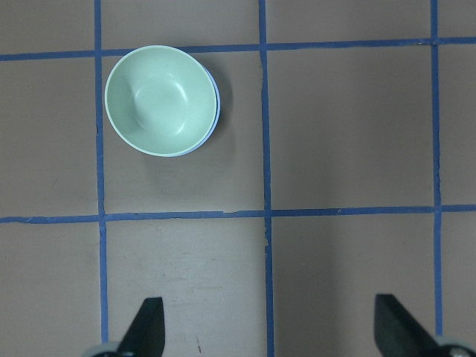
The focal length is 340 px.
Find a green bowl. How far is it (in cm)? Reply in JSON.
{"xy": [161, 97], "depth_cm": 49.3}
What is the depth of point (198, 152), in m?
0.50
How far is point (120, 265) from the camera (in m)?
0.50
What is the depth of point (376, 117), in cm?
49.2
